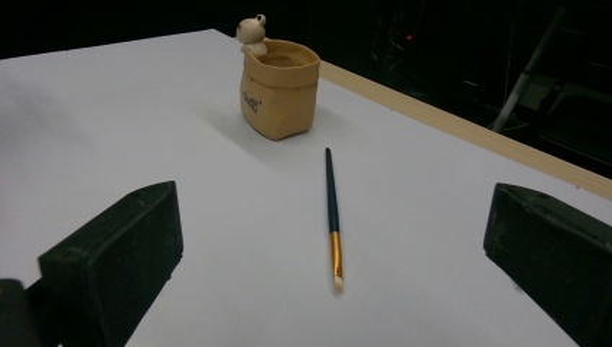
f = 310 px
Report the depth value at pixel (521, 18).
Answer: About 1368 mm.
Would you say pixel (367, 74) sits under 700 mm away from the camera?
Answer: No.
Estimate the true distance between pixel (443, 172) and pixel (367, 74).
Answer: About 1490 mm.
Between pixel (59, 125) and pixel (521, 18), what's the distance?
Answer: About 1723 mm.
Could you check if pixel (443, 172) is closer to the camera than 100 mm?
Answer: No.
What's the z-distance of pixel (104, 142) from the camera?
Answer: About 291 mm.
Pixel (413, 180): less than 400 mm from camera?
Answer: Yes.
